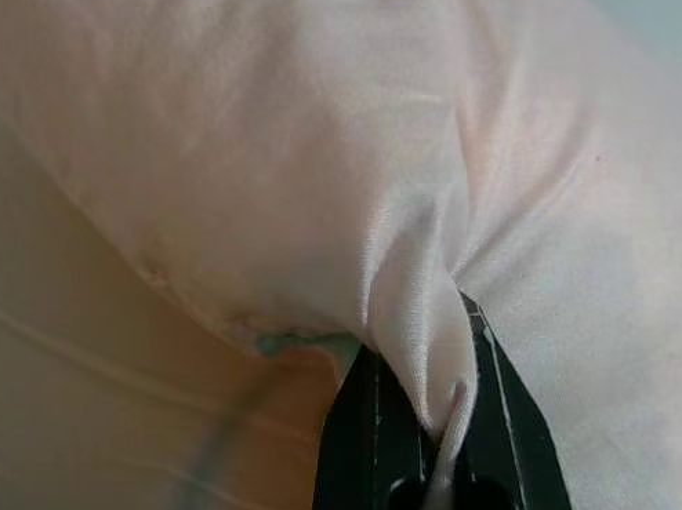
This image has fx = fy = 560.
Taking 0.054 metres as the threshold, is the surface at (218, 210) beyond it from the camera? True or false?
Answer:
True.
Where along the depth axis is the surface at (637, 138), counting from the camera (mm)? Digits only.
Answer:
139
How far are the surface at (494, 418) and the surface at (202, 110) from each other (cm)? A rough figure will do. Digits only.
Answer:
7
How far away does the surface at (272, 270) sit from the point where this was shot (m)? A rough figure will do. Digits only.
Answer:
0.09
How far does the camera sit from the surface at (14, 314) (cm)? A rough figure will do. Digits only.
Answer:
18
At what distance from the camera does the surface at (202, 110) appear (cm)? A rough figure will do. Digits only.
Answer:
11
